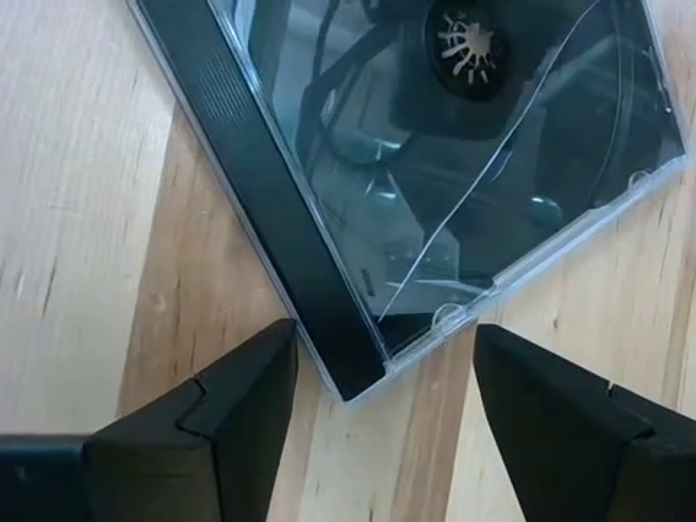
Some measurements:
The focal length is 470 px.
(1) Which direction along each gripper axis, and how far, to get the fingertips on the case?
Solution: Right: 0.9 cm, up: 4.7 cm, forward: 2.0 cm.
